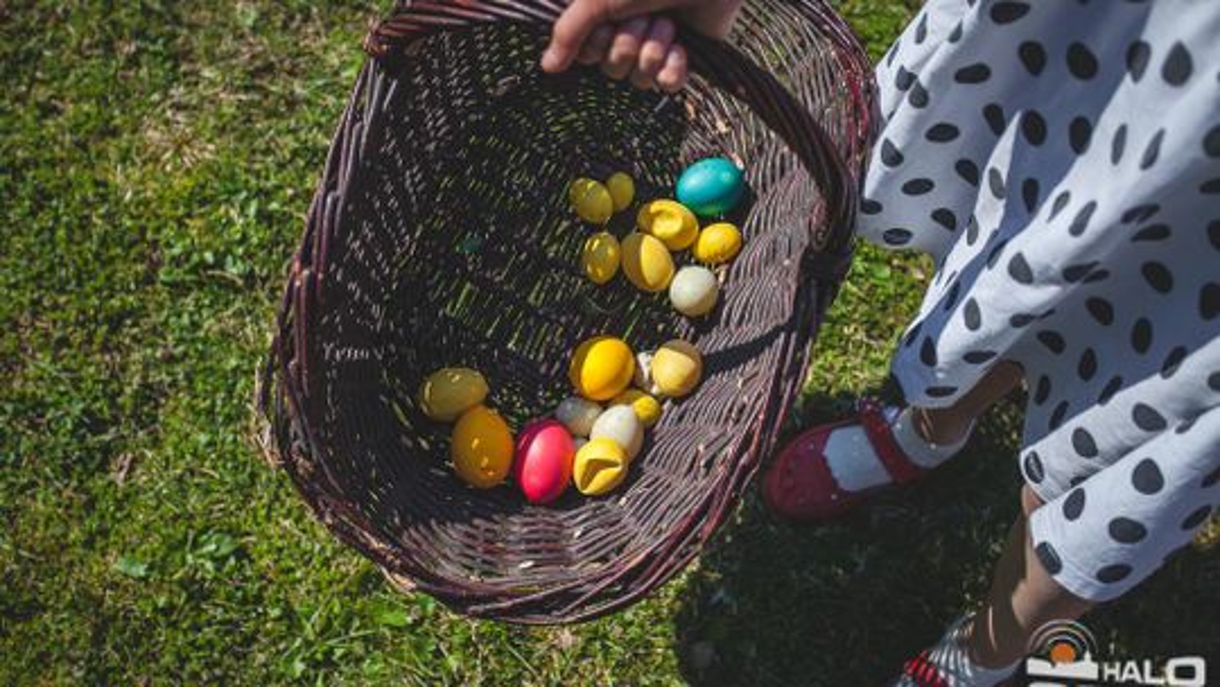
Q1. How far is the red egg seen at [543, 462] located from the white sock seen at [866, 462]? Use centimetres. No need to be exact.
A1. 27 centimetres

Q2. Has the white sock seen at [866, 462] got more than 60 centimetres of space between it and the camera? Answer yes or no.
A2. yes

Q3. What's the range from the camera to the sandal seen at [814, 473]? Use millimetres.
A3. 1228 millimetres

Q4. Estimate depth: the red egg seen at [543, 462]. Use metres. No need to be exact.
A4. 1.10 metres

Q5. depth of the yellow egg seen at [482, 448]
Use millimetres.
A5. 1103 millimetres

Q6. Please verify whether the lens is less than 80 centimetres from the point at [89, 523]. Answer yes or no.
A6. no

